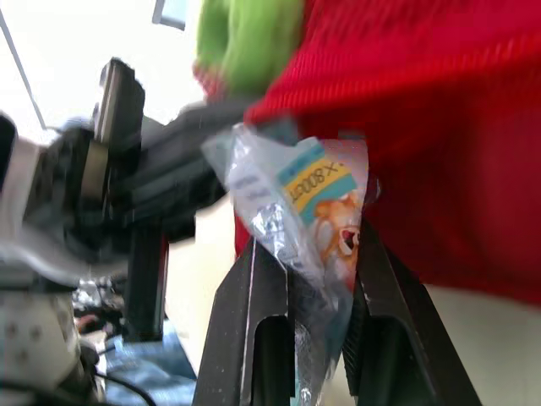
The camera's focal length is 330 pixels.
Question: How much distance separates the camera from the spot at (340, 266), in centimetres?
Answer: roughly 6.2 centimetres

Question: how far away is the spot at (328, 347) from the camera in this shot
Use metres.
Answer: roughly 0.065 metres

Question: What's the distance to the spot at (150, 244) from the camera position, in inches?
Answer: roughly 4.9 inches

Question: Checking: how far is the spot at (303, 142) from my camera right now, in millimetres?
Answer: roughly 68 millimetres

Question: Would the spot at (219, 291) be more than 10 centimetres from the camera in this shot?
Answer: no

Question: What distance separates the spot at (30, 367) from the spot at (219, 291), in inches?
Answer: roughly 8.2 inches

